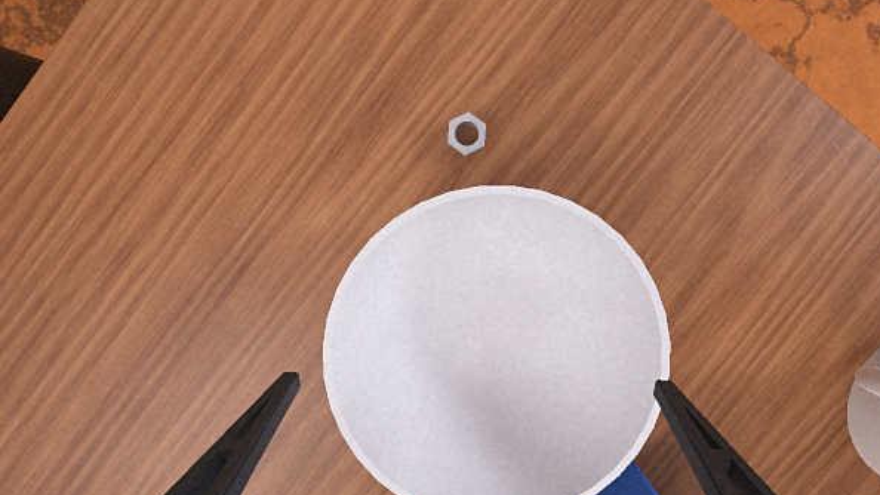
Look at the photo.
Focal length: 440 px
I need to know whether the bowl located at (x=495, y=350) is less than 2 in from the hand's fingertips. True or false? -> false
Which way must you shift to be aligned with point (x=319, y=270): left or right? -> left
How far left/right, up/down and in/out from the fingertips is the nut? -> left by 0.4 in / up by 2.4 in / forward by 3.7 in
